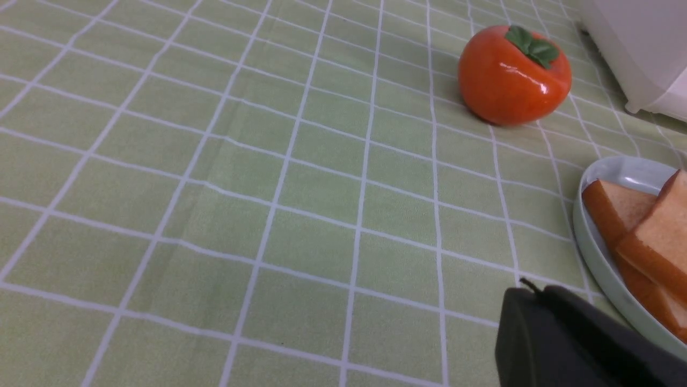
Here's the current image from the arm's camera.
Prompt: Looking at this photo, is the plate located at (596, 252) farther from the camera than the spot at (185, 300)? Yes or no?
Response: yes

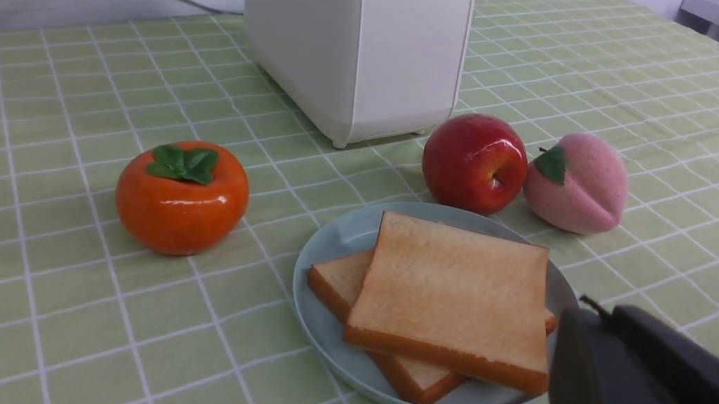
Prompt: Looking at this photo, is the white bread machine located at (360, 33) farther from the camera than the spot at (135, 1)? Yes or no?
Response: no

